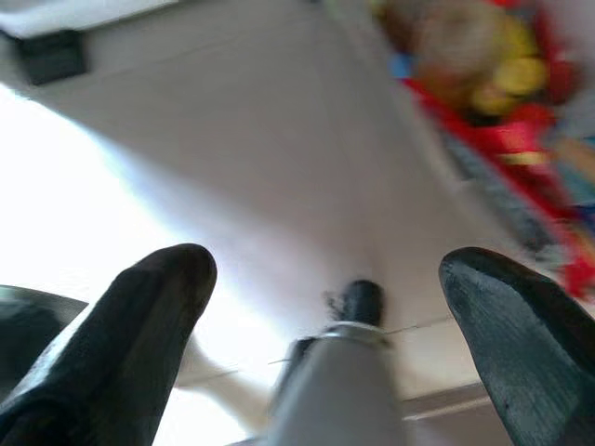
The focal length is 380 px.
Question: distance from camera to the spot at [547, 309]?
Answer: about 6.6 cm

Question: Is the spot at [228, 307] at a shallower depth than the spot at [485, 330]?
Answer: nope

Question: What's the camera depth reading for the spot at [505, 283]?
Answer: about 7.4 cm

